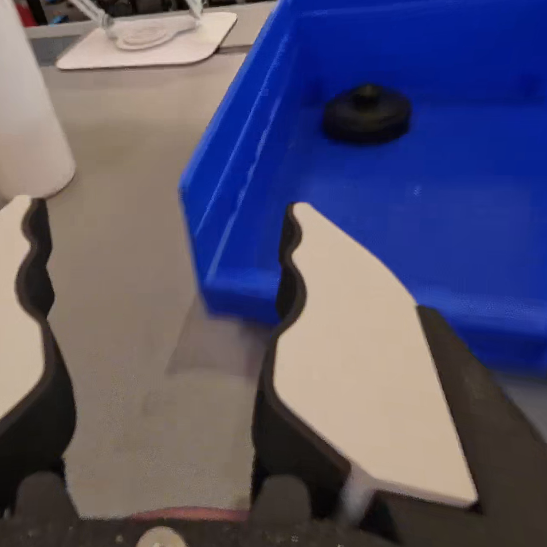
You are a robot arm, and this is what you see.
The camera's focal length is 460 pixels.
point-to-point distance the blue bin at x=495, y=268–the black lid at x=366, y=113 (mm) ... 155
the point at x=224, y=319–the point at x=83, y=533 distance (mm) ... 220
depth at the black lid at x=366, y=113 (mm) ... 374
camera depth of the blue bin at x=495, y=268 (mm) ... 289
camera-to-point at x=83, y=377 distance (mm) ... 243
